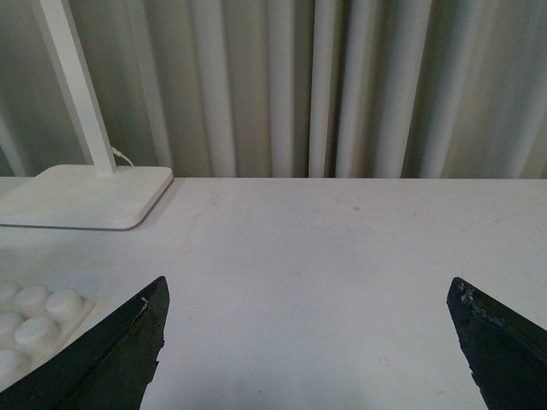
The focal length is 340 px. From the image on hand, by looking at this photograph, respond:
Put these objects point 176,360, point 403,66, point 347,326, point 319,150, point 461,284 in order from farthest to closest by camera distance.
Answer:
point 319,150, point 403,66, point 347,326, point 176,360, point 461,284

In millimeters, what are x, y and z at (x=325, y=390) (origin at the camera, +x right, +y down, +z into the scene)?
(38, 135, 252)

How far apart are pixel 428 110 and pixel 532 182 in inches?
7.89

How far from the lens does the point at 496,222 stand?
0.44 m

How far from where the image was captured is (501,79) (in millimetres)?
512

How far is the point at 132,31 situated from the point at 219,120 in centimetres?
17.6

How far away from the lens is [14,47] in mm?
540

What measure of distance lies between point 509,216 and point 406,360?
11.66 inches

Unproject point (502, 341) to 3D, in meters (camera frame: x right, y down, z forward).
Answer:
(0.053, 0.031, 0.079)

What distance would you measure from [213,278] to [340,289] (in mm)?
134

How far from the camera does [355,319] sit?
30.9cm

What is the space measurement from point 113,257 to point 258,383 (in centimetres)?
23.9

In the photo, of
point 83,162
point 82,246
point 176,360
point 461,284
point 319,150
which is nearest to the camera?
point 461,284

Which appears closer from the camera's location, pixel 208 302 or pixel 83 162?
pixel 208 302

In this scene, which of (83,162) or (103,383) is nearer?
(103,383)

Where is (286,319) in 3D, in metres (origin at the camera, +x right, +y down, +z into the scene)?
(0.012, 0.101, 0.312)

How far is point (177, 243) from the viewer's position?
421 millimetres

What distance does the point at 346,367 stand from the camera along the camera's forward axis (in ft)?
0.88

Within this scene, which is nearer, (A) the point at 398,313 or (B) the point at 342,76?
(A) the point at 398,313

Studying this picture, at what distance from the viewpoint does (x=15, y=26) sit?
52.3 cm

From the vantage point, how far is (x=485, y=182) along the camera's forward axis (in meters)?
0.54

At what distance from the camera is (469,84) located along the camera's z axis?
0.49 metres

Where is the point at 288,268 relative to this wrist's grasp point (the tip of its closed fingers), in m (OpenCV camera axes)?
(0.008, 0.043, 0.273)

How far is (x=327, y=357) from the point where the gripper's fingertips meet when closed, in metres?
0.20

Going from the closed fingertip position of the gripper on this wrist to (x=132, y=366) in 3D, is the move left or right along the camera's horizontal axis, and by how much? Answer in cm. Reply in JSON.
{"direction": "left", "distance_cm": 4.1}

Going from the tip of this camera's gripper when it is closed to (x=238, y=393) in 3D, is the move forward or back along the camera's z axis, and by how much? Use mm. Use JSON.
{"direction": "forward", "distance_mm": 152}

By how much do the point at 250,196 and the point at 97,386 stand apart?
0.46 meters
